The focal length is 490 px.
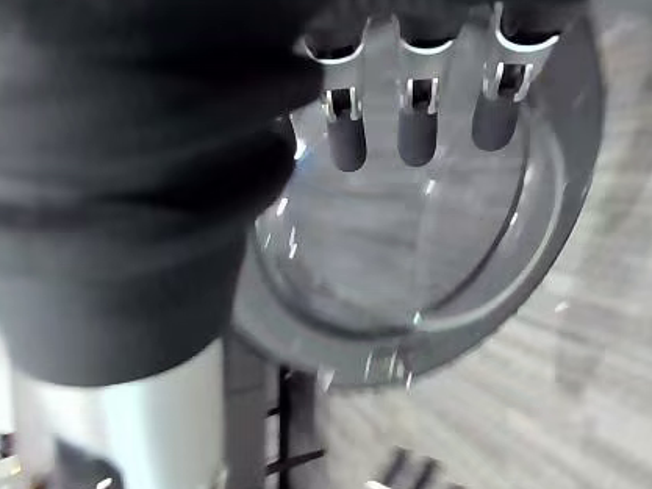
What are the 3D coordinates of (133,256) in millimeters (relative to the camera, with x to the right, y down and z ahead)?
(-25, 2, 65)

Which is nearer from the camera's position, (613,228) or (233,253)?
(233,253)

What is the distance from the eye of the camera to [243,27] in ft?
0.194

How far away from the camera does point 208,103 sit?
0.199 feet

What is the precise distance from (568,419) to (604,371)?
0.376 ft

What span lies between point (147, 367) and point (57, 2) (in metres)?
0.052

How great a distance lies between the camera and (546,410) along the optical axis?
2.702 feet

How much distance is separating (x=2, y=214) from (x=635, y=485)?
2.791ft

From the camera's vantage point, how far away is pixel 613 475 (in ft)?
2.361

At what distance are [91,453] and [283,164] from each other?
2.21 inches

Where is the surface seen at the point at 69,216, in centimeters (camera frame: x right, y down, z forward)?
(-3.1, -0.3, 6.1)

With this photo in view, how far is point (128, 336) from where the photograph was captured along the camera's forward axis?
0.073m

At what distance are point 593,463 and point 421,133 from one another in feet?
2.535

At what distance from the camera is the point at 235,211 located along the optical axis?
0.230ft

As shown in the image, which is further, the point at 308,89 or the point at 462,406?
the point at 462,406

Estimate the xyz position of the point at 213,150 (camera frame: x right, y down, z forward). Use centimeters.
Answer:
(-1.5, -1.2, 6.4)

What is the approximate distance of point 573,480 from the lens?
0.783 meters

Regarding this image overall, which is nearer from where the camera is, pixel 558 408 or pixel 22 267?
pixel 22 267

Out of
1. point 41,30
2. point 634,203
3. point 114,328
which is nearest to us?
point 41,30

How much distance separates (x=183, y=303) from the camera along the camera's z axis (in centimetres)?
7.5

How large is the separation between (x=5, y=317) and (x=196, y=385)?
33mm

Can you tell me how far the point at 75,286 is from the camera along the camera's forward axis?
0.066 m

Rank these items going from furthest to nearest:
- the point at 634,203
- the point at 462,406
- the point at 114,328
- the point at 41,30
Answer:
1. the point at 462,406
2. the point at 634,203
3. the point at 114,328
4. the point at 41,30
